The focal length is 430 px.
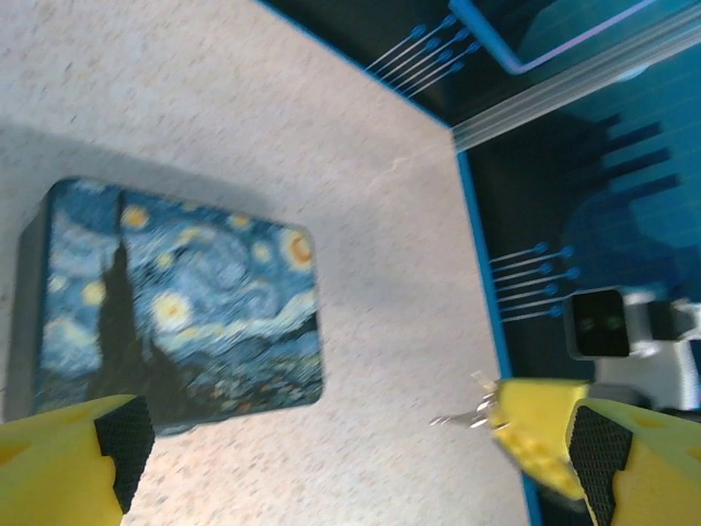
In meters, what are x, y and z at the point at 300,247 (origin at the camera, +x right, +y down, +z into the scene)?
(-0.037, -0.011, 0.320)

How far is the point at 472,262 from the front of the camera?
2.366 ft

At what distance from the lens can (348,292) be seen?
46.4 centimetres

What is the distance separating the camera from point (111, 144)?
310mm

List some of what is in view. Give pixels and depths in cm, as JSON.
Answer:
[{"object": "blue-and-yellow swirl-painted tin", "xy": [175, 301], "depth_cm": 23.7}]

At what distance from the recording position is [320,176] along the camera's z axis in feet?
1.575

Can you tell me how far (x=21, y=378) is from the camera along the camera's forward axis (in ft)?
0.672

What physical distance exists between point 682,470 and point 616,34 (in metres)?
0.766

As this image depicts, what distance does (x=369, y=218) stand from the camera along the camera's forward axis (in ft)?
1.742

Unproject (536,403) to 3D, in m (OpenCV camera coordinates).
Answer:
(0.087, 0.066, 0.199)

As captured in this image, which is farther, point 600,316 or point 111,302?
point 600,316

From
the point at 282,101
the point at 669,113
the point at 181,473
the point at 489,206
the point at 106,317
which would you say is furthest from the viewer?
the point at 489,206

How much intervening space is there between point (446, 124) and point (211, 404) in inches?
28.08

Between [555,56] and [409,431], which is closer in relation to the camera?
[409,431]

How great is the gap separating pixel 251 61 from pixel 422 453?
470 mm

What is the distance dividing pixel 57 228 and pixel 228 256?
9.4 cm

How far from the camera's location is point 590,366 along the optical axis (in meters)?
0.663

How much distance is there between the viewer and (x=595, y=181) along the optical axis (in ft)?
2.254
